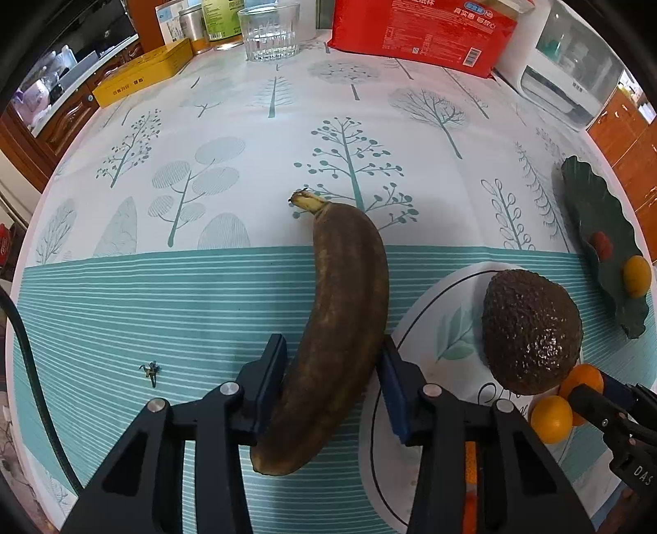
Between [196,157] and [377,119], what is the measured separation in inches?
6.31

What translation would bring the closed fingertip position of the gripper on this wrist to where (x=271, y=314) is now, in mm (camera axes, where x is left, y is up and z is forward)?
(29, 16, 1)

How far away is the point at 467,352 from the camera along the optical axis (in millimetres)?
127

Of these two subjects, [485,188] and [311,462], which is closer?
[311,462]

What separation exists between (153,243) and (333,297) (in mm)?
133

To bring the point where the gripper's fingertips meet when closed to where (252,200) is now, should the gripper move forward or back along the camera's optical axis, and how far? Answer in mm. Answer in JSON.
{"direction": "forward", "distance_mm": 25}

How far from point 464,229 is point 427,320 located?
0.238ft

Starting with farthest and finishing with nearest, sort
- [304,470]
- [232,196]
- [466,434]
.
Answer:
1. [232,196]
2. [304,470]
3. [466,434]

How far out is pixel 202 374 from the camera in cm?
11.9

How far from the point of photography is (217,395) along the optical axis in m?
0.071

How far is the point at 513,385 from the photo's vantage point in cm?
9.1

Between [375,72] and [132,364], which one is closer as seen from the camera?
[132,364]

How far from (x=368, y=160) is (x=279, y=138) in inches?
2.90

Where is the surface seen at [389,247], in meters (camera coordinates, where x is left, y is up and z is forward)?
(-0.037, 0.018, 0.147)

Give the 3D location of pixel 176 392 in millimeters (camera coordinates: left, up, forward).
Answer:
(86, -65, 114)

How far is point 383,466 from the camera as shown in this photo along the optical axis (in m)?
0.106

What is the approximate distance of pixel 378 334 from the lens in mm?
101

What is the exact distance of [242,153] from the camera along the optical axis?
171 millimetres

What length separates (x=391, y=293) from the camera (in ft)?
0.452

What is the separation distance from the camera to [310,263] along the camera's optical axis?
5.60 inches

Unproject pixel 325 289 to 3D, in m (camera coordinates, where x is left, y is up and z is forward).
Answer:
(0.001, -0.005, 0.108)

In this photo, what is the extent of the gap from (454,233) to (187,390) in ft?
0.629

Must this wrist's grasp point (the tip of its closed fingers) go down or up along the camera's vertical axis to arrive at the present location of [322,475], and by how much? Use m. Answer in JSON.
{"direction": "down", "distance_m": 0.069}

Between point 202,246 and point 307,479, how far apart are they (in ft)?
0.490

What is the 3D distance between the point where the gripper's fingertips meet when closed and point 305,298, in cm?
2.7

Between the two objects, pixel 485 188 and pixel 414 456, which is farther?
pixel 485 188

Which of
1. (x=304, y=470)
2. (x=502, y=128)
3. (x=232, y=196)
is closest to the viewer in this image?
(x=304, y=470)
